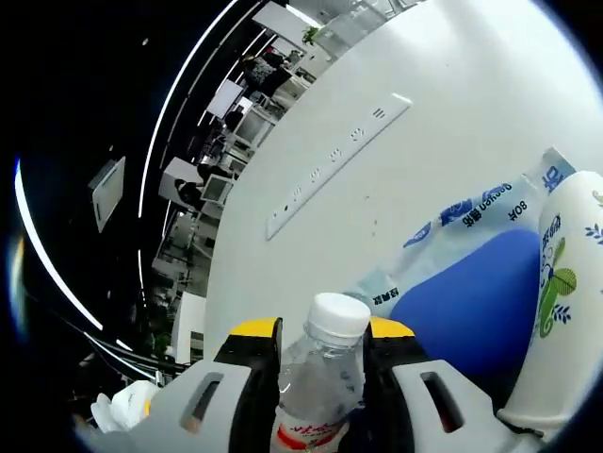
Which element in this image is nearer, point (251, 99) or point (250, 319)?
point (250, 319)

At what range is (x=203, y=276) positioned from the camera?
4038 mm

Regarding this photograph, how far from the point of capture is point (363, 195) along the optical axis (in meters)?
0.193

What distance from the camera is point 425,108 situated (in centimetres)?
16.1

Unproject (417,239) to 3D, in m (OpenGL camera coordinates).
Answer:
(0.067, -0.005, -0.121)

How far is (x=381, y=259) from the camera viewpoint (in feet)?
0.493

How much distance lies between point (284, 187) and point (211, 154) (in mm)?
3376

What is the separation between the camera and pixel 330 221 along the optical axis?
0.715 feet

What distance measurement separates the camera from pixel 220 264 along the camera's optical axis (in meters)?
0.560

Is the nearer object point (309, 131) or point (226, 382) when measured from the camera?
point (226, 382)

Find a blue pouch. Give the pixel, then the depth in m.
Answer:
(471, 293), 0.081 m

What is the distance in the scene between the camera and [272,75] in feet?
5.763

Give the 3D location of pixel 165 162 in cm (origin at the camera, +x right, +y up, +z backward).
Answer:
(-418.6, 188.7, -404.0)

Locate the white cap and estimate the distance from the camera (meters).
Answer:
(339, 317), 0.087 meters

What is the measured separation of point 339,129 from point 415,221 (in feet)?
0.700

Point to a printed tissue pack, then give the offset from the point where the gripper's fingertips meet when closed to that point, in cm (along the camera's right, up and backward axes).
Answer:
[471,212], offset (8.5, 6.7, 3.1)

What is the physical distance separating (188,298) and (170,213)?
3.920 m

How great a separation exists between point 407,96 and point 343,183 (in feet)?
0.477

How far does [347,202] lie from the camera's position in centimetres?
20.8

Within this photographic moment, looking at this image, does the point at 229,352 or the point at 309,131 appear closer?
the point at 229,352
